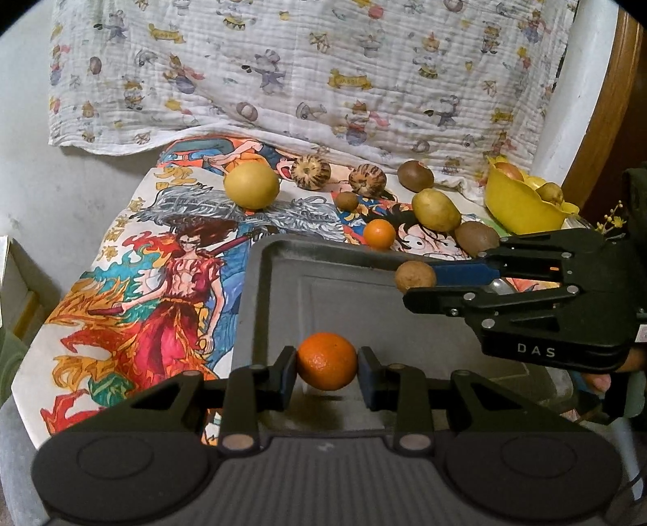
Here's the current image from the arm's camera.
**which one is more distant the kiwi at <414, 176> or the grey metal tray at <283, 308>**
the kiwi

